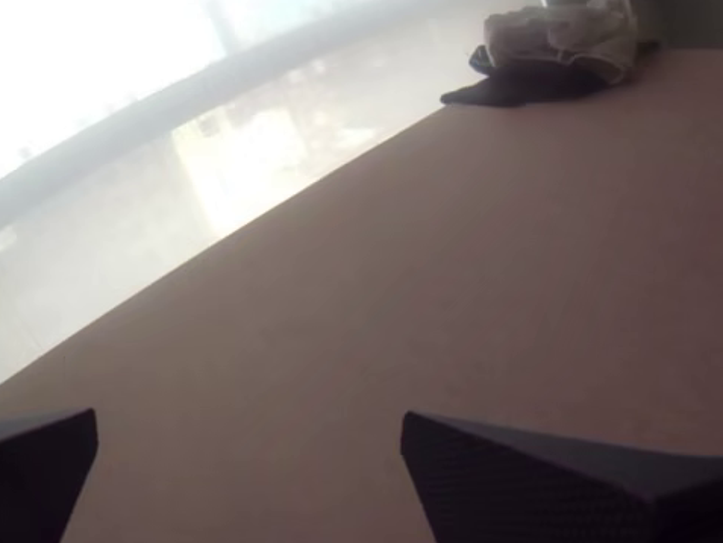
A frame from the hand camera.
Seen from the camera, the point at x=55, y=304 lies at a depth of 60.5 centimetres.
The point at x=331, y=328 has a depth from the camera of 31.7 centimetres.
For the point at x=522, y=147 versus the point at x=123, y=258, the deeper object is the point at x=123, y=258.
